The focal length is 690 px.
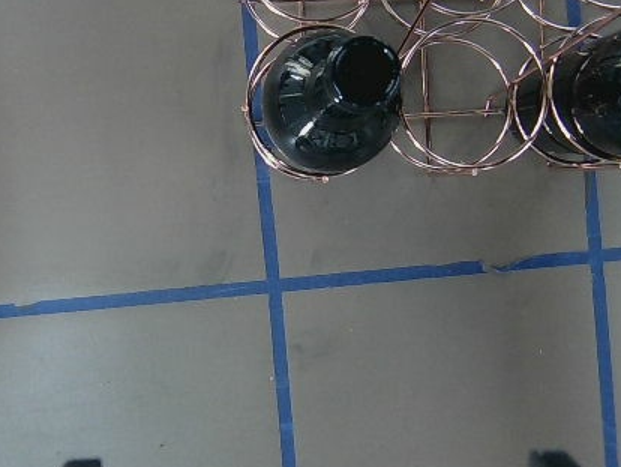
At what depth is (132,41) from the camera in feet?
1.615

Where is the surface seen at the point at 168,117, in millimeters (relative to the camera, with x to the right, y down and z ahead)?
(-103, -84, 497)

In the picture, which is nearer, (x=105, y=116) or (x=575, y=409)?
(x=105, y=116)

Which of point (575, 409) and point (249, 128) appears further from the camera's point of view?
point (575, 409)

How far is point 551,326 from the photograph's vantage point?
52.5 cm

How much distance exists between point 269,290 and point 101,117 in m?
0.176

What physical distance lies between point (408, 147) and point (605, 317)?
0.628ft

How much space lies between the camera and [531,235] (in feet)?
1.707

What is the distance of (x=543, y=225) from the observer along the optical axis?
0.521m

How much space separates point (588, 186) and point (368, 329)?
0.193m

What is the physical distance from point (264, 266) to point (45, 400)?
188 mm

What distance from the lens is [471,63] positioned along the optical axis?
0.509 meters

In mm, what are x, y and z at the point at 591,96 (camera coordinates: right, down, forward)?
(149, -73, 377)

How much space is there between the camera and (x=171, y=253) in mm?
502

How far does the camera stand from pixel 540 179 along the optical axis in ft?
1.702

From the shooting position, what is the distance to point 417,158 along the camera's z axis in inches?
20.19

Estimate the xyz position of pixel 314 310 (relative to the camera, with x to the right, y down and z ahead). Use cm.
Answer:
(0.2, 5.6, 51.2)

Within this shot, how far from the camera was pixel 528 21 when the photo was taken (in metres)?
0.510

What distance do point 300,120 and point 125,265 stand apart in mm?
228

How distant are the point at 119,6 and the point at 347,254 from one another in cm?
24.5
